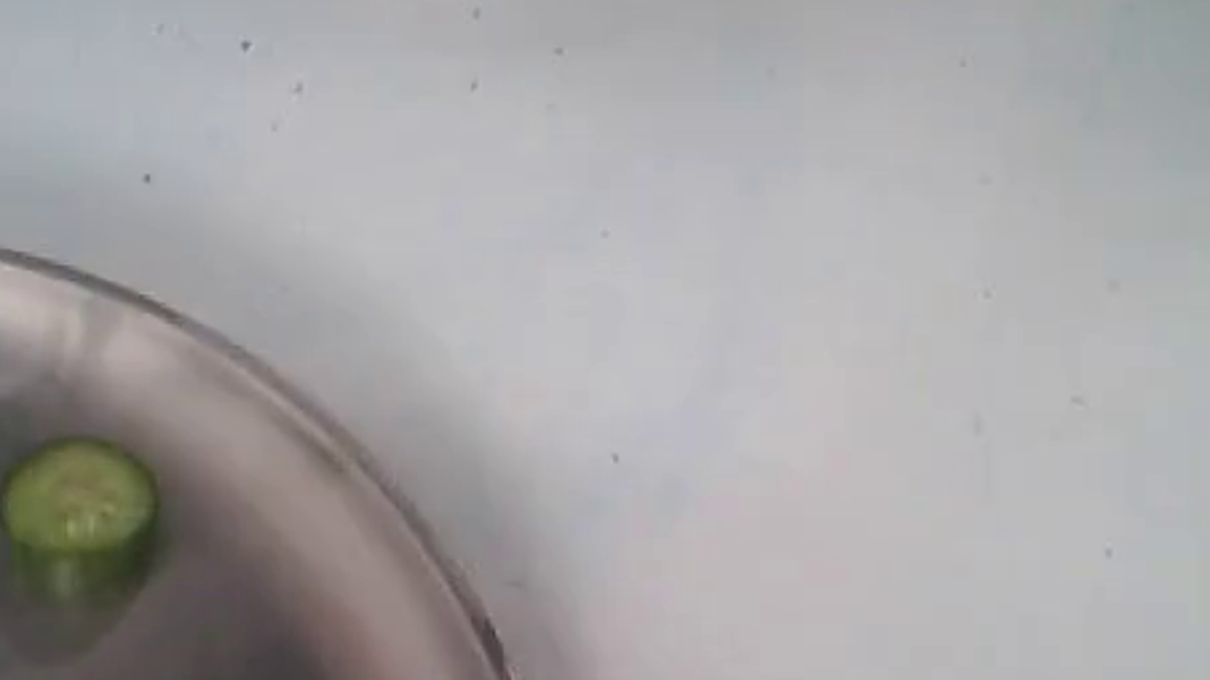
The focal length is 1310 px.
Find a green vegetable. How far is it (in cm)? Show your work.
Position in the image: (76, 504)
Endpoints: (77, 440), (77, 601)
Size in pixels = 601 - 440 = 161 px
Physical size ≈ 2.9 cm
Depth = focal length * physical size / size in pixels = 1310 * 2.9 / 161 = 23.6 cm
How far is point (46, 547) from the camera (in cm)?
22.6
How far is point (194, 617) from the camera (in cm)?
22.7
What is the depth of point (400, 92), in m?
0.304
